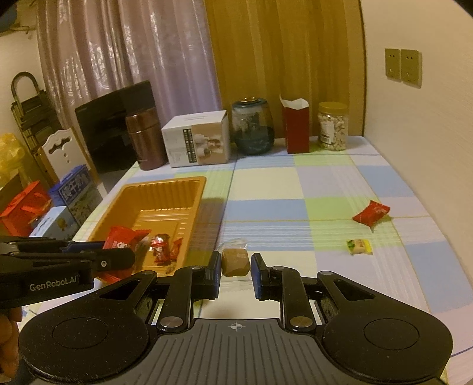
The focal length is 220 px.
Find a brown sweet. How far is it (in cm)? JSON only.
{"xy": [235, 262], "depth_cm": 12.6}
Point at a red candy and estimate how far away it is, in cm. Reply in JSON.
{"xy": [375, 211], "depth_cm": 35.0}
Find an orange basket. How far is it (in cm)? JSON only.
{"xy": [163, 206], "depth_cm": 50.0}
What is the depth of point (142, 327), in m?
0.052
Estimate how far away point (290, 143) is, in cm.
61.5
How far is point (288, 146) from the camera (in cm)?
62.3
